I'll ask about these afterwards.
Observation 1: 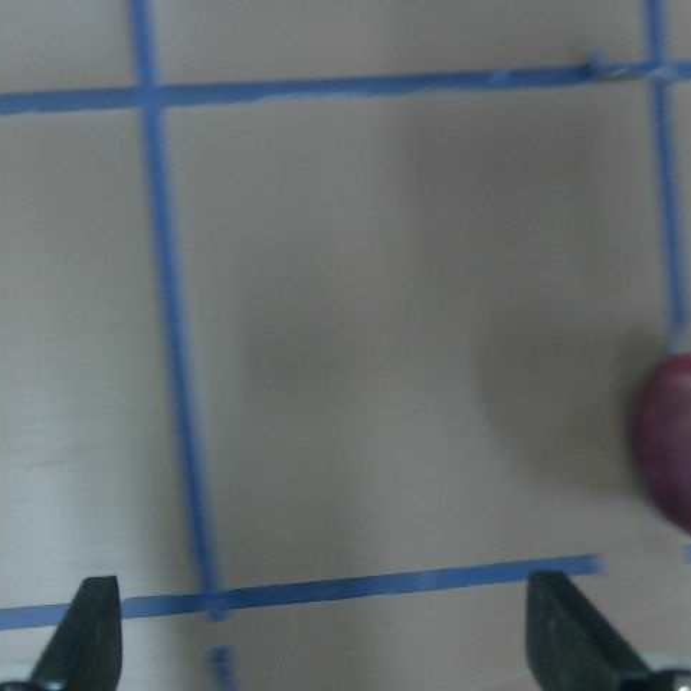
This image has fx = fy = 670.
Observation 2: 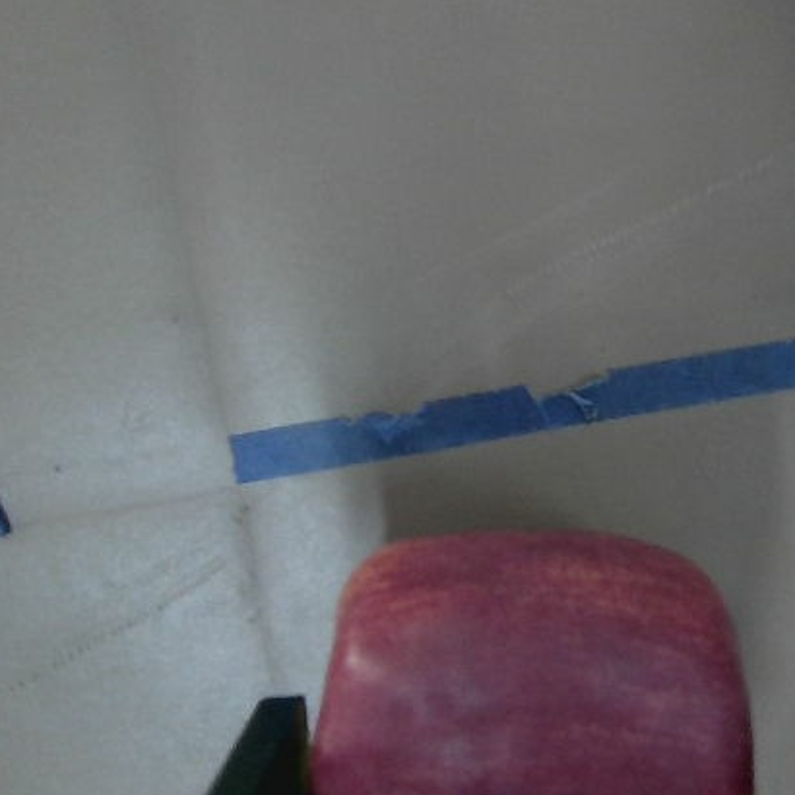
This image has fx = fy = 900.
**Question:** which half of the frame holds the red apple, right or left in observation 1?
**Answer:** Right.

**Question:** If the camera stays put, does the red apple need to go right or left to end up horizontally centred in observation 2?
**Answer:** Left.

